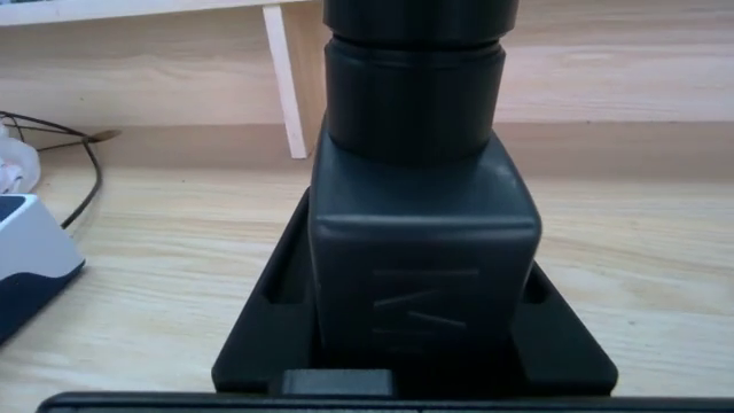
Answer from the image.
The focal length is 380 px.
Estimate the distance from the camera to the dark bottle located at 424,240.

5.7 cm

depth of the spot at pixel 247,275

27.0 cm

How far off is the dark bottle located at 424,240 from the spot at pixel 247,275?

23.7 cm

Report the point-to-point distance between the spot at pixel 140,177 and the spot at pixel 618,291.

46.2 cm

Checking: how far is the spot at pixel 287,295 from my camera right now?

8.1 cm

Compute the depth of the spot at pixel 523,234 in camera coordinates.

5.7 cm

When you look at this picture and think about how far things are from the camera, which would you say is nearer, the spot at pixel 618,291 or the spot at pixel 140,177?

the spot at pixel 618,291

